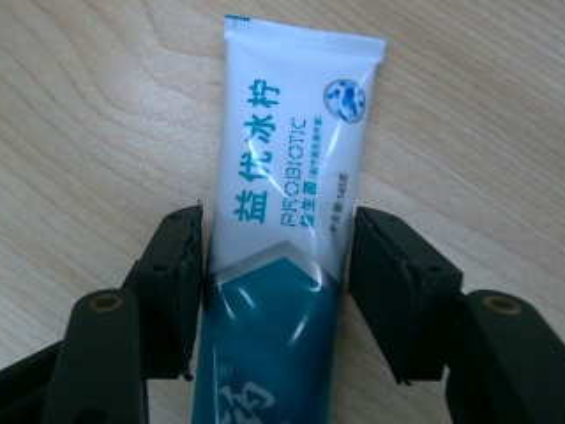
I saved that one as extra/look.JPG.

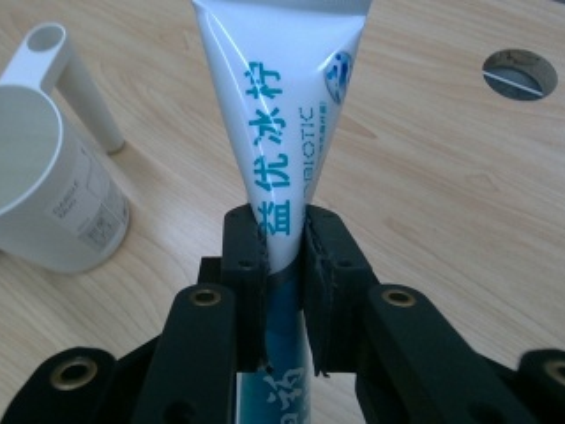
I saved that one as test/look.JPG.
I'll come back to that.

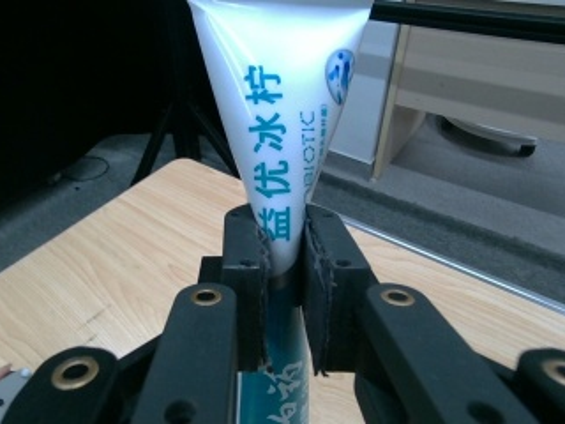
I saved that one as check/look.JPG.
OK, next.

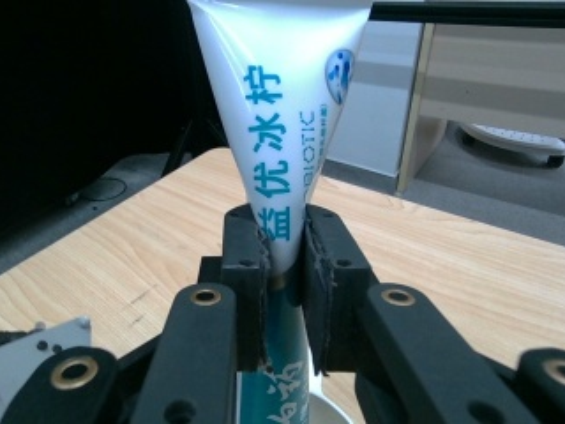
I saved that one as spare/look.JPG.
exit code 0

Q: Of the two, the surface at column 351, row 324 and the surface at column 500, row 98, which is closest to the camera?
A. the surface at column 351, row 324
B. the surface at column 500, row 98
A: A.
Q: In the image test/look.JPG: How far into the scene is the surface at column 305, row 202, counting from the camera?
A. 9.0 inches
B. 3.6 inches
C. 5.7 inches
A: B.
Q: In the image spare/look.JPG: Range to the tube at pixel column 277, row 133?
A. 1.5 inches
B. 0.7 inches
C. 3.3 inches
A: C.
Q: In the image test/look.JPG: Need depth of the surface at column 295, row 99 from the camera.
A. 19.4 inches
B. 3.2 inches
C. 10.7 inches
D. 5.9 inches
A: B.
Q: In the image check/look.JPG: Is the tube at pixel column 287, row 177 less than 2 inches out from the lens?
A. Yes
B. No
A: B.
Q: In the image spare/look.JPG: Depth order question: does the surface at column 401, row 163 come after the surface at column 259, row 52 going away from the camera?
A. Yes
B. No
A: A.
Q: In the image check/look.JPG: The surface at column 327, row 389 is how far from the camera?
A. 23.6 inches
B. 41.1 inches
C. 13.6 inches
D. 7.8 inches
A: C.
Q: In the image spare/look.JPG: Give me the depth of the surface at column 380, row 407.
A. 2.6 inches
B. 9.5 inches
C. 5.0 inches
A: A.
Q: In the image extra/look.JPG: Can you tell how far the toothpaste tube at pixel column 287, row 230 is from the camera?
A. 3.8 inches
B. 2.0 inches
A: A.
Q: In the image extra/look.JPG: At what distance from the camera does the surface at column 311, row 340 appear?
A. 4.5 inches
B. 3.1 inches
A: B.
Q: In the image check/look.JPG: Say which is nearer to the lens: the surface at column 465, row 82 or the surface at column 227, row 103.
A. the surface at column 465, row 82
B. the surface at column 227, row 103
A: B.
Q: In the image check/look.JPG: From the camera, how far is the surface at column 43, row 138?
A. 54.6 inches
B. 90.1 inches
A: A.
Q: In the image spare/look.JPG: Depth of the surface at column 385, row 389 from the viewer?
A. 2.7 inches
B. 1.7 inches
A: A.
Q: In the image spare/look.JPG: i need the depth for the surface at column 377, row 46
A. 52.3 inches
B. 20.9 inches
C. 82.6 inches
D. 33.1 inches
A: A.
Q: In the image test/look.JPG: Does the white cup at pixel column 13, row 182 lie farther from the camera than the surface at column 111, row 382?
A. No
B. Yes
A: B.
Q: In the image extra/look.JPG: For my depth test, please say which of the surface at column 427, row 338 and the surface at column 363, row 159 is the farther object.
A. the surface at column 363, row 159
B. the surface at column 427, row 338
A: A.
